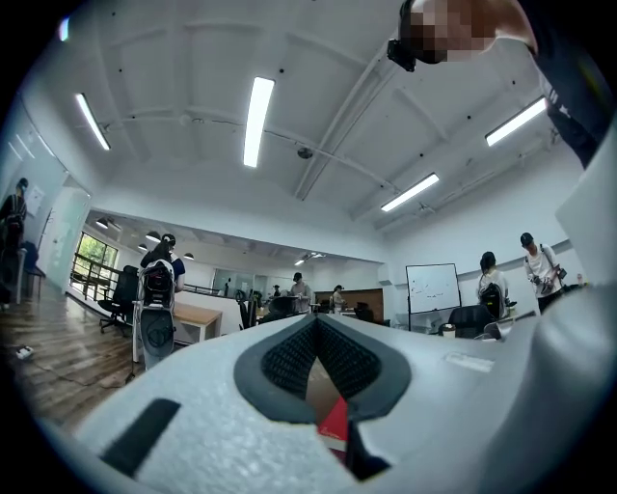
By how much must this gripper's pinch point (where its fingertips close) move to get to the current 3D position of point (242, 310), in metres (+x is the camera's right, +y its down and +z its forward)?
(-0.925, 0.803, 1.595)

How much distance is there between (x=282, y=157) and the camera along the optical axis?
2.527 metres

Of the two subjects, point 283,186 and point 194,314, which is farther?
point 283,186

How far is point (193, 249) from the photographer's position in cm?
488.9

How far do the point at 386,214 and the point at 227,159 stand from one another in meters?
4.164

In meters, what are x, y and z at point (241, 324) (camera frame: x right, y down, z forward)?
(-1.205, 1.357, 2.146)

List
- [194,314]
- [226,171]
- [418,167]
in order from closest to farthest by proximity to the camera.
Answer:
1. [194,314]
2. [418,167]
3. [226,171]

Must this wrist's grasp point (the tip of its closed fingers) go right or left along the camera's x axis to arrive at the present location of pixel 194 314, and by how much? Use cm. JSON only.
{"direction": "left", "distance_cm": 150.8}

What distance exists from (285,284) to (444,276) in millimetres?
4817

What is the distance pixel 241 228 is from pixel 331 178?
2.103 m

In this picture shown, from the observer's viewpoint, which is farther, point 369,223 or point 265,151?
point 369,223

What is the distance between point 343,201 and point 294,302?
2996 millimetres

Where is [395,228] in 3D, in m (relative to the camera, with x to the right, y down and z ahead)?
(2.464, -0.500, 3.940)

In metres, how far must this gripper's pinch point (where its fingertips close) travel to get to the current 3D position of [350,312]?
4.231

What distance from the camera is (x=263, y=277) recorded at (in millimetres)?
5091

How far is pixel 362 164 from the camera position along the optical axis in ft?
8.097

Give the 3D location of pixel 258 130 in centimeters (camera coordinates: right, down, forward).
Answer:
(-61.0, -130.4, 134.7)

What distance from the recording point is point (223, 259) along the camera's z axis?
473.1cm

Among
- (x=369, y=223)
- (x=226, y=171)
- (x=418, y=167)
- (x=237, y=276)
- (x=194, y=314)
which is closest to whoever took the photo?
(x=194, y=314)

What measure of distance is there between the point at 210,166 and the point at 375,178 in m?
3.527

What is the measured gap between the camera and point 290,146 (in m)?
2.280

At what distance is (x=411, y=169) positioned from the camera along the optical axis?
2.322 m

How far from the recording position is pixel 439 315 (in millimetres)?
2352

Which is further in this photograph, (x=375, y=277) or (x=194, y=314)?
(x=375, y=277)

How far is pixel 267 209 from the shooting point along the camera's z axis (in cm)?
303.0

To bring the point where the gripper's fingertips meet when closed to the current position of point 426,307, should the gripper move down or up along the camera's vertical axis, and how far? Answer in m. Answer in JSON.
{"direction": "down", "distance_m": 1.092}

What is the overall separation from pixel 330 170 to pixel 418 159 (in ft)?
5.548
